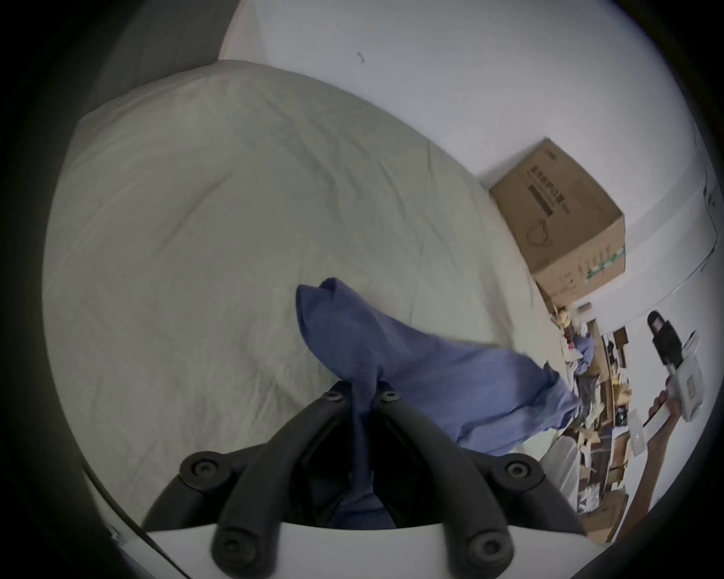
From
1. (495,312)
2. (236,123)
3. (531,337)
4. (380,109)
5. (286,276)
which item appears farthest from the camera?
(380,109)

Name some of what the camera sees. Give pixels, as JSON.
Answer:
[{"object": "shirt", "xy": [411, 364]}]

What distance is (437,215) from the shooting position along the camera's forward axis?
0.380 meters

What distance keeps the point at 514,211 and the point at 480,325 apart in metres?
0.884

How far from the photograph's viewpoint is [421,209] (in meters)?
0.356

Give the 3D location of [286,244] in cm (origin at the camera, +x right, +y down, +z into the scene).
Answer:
(-7.1, -4.3, 18.7)

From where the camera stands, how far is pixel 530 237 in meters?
0.726

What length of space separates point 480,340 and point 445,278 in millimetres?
107

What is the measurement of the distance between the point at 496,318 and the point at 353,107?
0.700 metres

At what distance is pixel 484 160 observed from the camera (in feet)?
2.806

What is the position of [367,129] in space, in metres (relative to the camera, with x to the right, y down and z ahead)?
(0.013, -0.406, 0.443)

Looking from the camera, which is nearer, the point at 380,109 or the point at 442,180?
the point at 442,180

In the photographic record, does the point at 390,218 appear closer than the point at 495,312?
Yes

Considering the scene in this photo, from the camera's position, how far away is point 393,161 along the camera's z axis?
406mm

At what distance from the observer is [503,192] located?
0.907 metres

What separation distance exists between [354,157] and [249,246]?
0.879 feet

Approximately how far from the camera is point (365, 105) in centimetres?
61.1

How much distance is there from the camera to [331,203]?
0.241 metres
